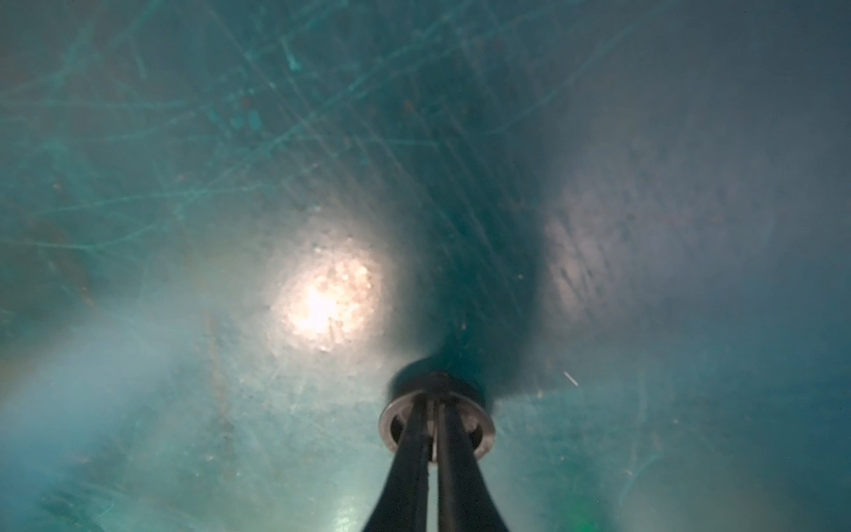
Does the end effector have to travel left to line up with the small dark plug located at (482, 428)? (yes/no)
no
